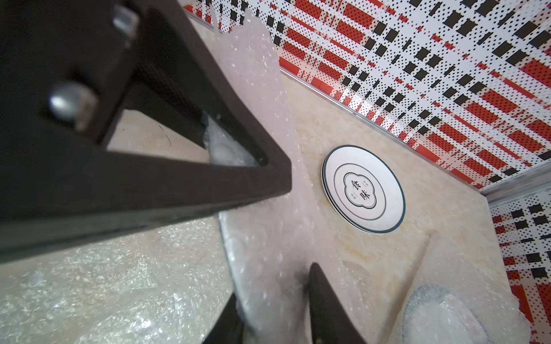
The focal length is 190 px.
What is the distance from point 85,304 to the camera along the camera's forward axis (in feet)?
0.692

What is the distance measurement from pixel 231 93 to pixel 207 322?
0.868ft

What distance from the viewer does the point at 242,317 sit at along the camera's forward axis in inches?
2.62

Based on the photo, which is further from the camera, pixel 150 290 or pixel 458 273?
pixel 458 273

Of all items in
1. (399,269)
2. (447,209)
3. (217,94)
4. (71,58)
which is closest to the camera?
(71,58)

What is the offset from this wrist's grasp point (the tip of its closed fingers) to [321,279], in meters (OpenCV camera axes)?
(0.018, -0.008, -0.014)

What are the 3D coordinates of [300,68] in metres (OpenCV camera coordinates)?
(0.071, -0.270, 0.556)

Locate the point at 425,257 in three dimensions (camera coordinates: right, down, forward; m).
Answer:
(0.289, 0.159, 0.373)

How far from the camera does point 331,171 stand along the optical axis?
0.403 meters

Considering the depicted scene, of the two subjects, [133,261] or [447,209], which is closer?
[133,261]

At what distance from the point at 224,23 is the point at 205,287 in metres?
0.620

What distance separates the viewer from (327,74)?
0.540 m

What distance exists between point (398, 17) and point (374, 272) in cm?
48.2

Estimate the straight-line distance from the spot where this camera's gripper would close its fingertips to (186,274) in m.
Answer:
0.208

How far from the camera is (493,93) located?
0.427 metres

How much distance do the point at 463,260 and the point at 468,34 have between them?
42.8 centimetres

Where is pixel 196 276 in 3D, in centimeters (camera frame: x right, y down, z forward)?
(-10.5, 13.1, 25.2)

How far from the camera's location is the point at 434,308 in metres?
0.315

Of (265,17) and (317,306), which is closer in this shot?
(317,306)

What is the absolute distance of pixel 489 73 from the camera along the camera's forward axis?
40.9 centimetres

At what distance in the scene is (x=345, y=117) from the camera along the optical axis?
1.800 feet

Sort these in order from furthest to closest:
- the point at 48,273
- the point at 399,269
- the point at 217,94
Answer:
the point at 399,269 → the point at 48,273 → the point at 217,94

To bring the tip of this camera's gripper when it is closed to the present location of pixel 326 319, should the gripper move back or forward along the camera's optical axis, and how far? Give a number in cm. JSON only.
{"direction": "back", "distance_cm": 3.3}

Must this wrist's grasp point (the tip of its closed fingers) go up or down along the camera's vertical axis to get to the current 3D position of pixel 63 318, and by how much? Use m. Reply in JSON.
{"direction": "down", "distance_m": 0.094}

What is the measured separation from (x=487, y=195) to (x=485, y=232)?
0.145 meters

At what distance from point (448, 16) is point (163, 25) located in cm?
55.1

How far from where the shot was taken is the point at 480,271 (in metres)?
0.399
